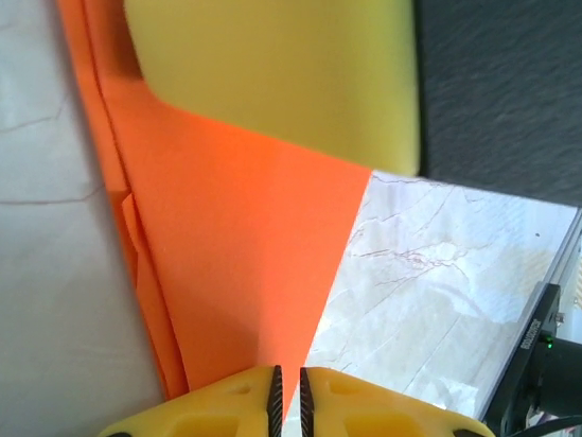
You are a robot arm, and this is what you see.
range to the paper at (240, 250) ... 8.6 cm
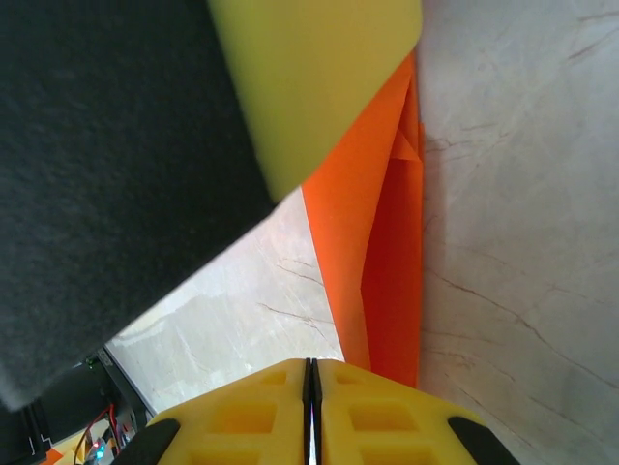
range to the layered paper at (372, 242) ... 9.1 cm
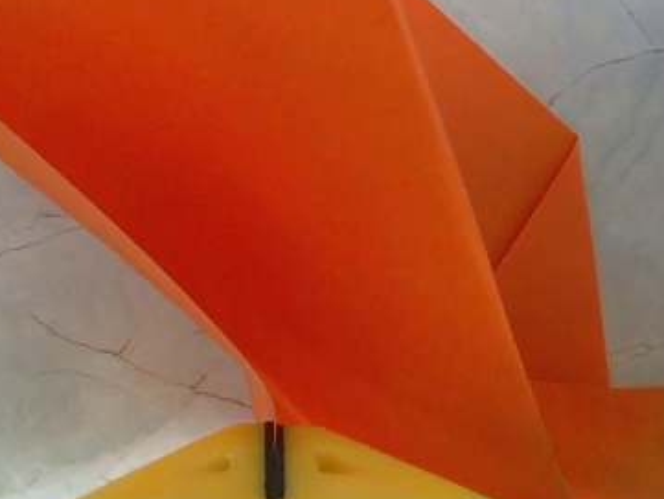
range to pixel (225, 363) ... 13.0 cm
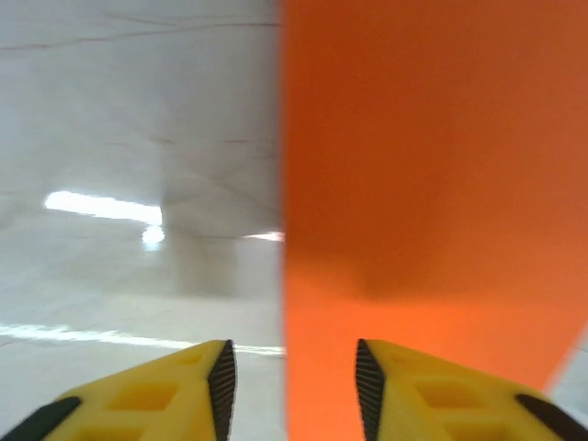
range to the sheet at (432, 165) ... 9.4 cm
